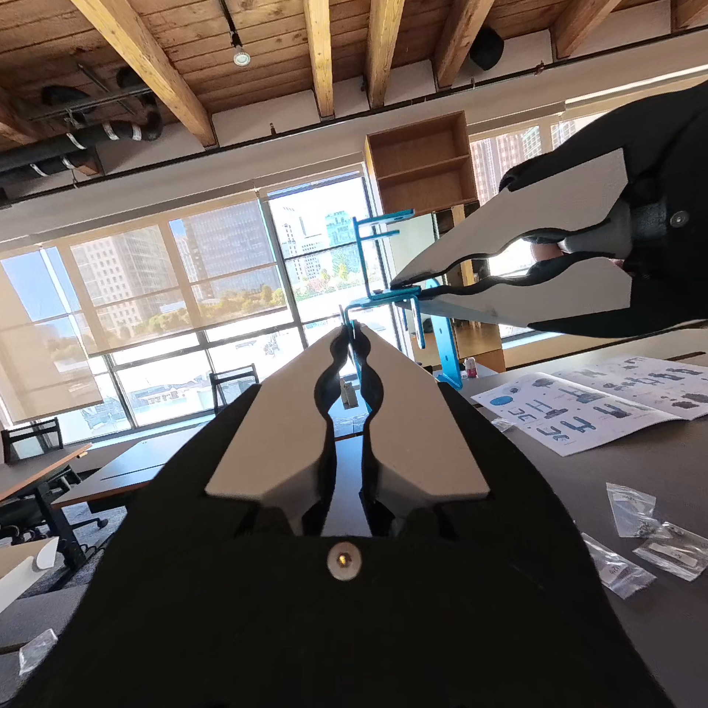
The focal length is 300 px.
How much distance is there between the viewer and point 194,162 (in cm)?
306.0

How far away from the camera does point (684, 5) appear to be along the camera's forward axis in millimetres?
2860

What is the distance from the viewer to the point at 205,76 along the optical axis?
2548 mm

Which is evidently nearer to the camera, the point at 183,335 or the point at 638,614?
the point at 638,614

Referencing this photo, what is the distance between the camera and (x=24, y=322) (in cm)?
348.0

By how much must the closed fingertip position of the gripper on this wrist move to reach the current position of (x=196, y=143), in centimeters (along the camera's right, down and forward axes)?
(-160.3, -212.7, 287.6)

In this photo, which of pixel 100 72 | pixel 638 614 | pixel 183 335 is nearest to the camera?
pixel 638 614

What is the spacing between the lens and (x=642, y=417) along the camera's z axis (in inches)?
18.52

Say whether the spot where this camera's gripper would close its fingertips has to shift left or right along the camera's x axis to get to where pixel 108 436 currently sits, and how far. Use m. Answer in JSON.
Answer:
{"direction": "left", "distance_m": 3.227}

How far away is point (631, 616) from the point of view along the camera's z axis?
0.239 m

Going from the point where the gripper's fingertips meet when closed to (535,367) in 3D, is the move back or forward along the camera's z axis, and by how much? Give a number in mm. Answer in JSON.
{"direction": "forward", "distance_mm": 655}

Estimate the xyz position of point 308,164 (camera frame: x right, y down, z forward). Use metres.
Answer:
(-0.483, -1.996, 3.125)

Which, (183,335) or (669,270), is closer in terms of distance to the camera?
(669,270)

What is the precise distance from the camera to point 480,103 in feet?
10.091

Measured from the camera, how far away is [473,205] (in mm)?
3005

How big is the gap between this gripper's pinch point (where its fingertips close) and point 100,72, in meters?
3.622

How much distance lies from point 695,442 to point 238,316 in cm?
384.6

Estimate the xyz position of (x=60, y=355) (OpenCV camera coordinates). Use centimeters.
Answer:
(-354.1, 2.0, 358.1)

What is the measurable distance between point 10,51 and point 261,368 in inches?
122.23

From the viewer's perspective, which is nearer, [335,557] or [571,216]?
[335,557]

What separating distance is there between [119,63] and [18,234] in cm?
217.8

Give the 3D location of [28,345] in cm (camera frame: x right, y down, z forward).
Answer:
(-387.1, -10.3, 353.3)

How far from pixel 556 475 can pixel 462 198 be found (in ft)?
11.412

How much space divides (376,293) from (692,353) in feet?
2.972

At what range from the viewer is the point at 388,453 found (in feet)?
0.240

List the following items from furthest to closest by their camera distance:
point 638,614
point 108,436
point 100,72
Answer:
point 108,436 → point 100,72 → point 638,614

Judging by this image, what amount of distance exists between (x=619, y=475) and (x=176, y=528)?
0.507m
